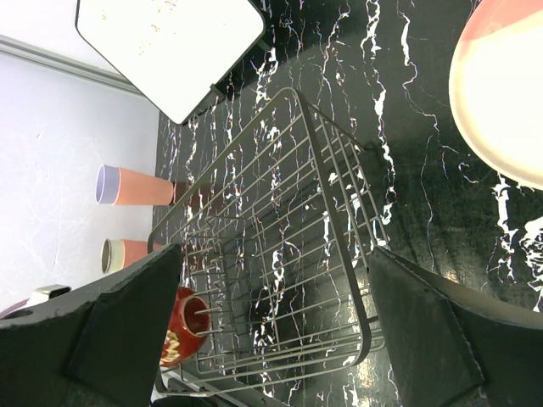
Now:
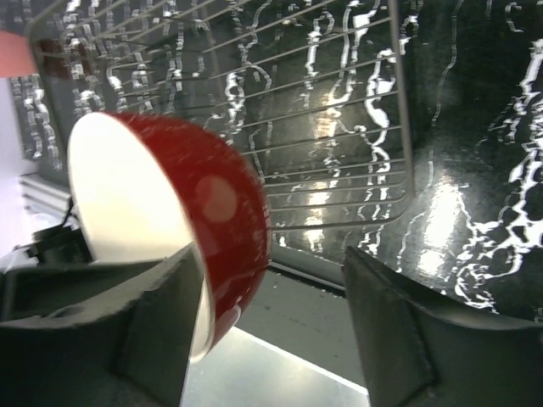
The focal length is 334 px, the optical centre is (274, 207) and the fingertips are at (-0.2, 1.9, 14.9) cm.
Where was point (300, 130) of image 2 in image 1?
[326, 293]
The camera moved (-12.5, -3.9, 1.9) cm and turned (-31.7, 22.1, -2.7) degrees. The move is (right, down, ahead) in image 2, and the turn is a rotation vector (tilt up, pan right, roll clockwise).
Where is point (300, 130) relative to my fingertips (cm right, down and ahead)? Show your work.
Same point in image 1: (326, 293)
Lens distortion: small
Without the rotation = (326, 293) rotated by (31.7, -22.1, 2.7) degrees = (192, 100)
Parallax in x = 192 - 300 = -108 px
Pixels from centre = 192 - 274 = -82 px
Depth = (focal length * move right - pixels from centre * move ahead) / parallax = (334 * (-12.5) - (-82) * 1.9) / (-108) = (-4175 - (-155.8)) / (-108) = -4019.2 / (-108) = 37.2 cm
Right of the camera = (x - centre x) * depth / focal length = (300 - 274) * 37.2 / 334 = 2.9 cm
Down from the camera = (y - centre y) * depth / focal length = (130 - 207) * 37.2 / 334 = -8.6 cm
From the fingertips = (right, down, depth) - fingertips = (2.9, -8.6, 37.2) - (-0.2, 1.9, 14.9) = (3.1, -10.5, 22.3) cm
Is that point where the fingertips would close? no
